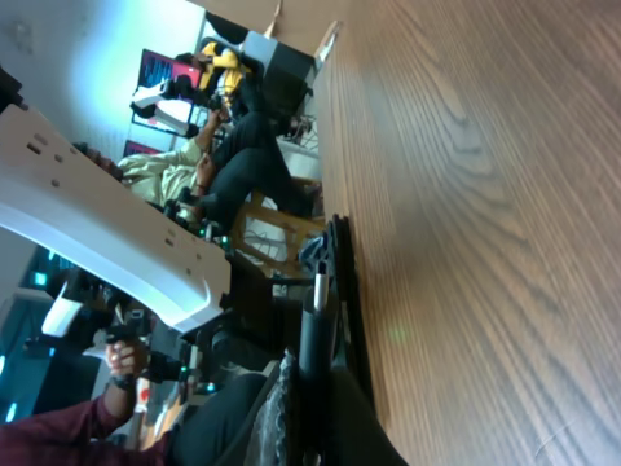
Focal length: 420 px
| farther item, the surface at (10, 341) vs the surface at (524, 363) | the surface at (10, 341) |
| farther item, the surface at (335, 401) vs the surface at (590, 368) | the surface at (590, 368) |
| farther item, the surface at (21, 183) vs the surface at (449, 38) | the surface at (449, 38) |
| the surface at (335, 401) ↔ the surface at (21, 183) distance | 25.0 cm |
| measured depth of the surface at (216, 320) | 36.2 cm |
